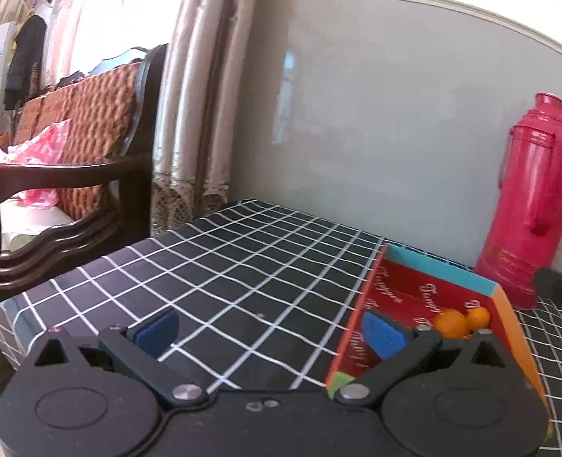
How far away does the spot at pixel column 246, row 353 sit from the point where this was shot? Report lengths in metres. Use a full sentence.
The camera sees the spot at pixel column 246, row 353 at a depth of 0.210 metres.
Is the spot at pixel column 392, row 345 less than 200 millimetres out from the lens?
yes
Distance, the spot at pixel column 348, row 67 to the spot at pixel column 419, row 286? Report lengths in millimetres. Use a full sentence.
Between the spot at pixel column 348, row 67 and the spot at pixel column 419, row 286, the distance is 456 millimetres.
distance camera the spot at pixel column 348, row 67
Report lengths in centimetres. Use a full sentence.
In this image, the depth of the spot at pixel column 348, row 67 is roughly 51.9 centimetres.
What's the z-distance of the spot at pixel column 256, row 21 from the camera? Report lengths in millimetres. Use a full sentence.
The spot at pixel column 256, row 21 sits 576 millimetres from the camera.
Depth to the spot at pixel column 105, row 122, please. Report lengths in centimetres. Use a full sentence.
The depth of the spot at pixel column 105, row 122 is 64.4 centimetres.
